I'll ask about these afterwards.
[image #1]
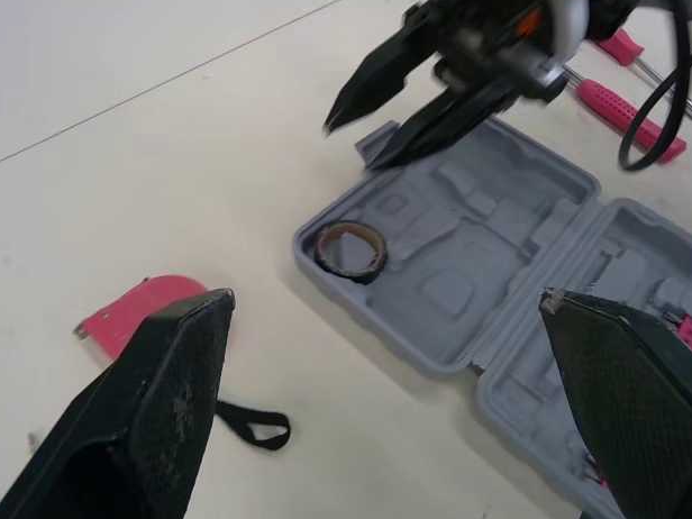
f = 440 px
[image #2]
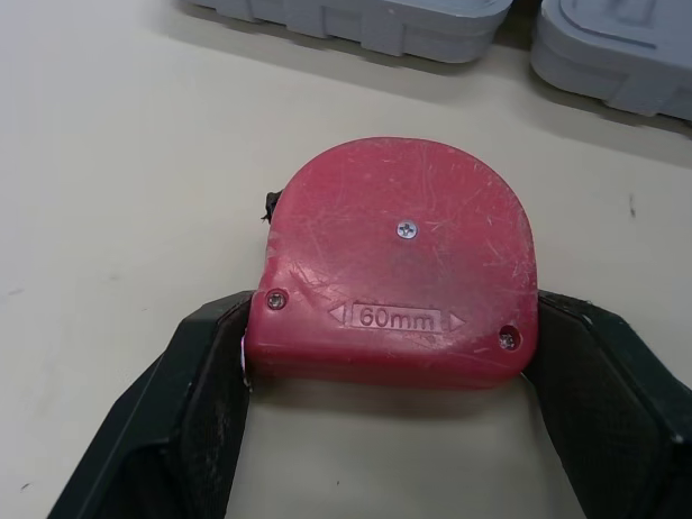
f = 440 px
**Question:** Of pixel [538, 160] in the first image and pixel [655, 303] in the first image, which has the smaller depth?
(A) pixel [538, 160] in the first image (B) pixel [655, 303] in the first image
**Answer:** (B)

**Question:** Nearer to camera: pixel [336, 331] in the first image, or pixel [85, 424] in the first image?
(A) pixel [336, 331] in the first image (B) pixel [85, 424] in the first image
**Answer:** (B)

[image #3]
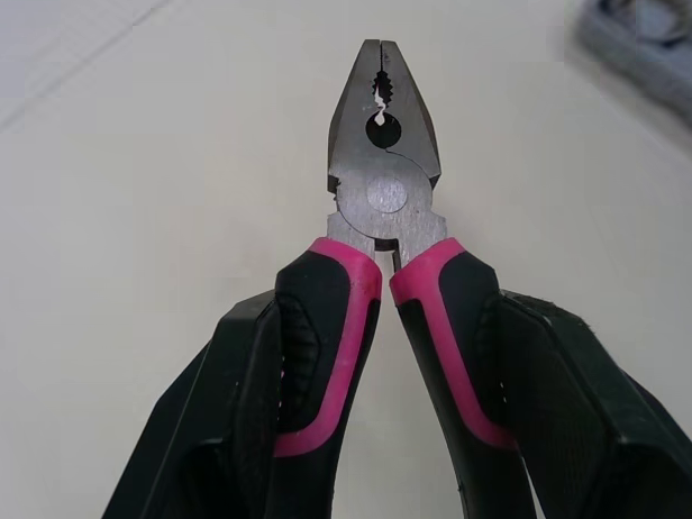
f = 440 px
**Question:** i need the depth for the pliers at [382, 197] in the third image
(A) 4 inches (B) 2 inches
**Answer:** (A)

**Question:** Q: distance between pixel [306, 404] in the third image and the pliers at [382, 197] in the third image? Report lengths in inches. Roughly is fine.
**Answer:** 2 inches

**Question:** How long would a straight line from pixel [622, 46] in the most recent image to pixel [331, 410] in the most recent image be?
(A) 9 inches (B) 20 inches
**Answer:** (A)

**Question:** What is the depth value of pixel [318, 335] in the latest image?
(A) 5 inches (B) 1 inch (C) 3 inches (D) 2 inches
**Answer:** (C)

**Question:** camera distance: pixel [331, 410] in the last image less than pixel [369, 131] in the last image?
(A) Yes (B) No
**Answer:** (A)

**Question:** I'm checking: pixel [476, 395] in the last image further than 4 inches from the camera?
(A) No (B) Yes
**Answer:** (A)

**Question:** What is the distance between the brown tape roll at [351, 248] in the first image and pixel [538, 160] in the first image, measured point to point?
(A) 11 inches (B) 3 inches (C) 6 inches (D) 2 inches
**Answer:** (C)

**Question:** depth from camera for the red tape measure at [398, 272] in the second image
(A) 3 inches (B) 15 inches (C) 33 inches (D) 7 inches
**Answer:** (A)

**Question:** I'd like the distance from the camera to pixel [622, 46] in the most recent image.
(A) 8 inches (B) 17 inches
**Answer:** (A)

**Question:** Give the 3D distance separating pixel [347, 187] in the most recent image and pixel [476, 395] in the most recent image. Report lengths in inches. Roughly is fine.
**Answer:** 2 inches

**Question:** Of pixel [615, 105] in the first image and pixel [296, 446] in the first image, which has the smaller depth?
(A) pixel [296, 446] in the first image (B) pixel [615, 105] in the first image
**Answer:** (A)

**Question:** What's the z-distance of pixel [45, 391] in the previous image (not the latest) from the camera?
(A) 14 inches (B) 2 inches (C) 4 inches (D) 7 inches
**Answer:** (C)

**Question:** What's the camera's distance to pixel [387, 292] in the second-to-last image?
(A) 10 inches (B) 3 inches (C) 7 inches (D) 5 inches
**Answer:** (B)

